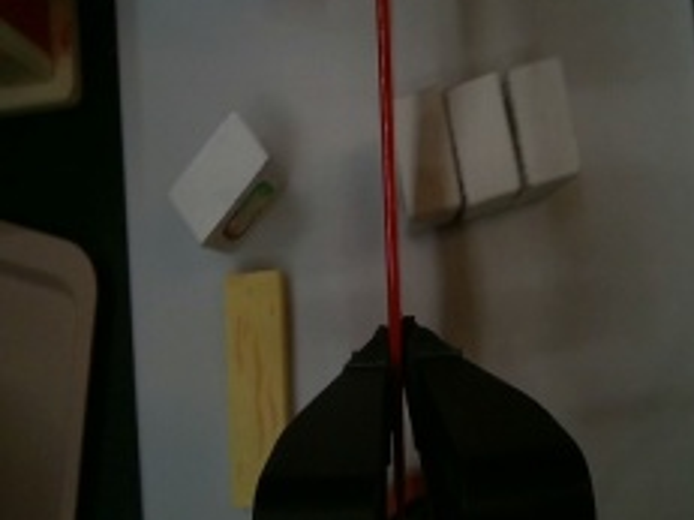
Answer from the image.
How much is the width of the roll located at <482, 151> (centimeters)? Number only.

2.2

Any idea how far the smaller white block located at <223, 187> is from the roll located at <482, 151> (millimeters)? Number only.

103

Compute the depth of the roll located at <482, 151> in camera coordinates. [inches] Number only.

7.2

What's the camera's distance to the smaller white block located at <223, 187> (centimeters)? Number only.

18.9

